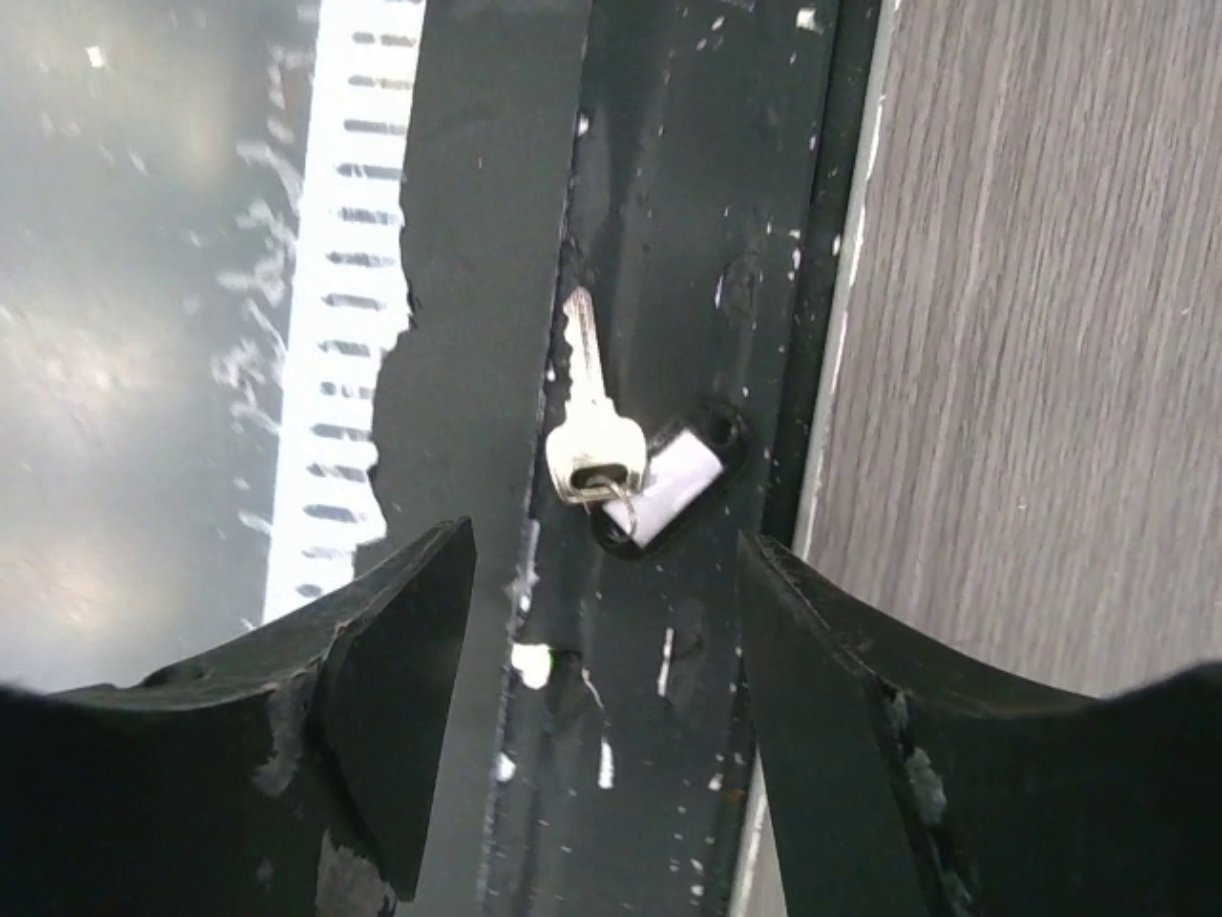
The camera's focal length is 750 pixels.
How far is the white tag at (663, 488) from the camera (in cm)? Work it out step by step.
True span ~ 3.0 cm
Edges: (623, 529), (707, 445)
Apparent span = sqrt((707 - 623)**2 + (529 - 445)**2) = 119 px
Depth = focal length * true span / apparent span = 750 * 3.0 / 119 = 18.9 cm
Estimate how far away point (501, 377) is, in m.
0.189
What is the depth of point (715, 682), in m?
0.196
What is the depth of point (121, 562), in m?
0.199
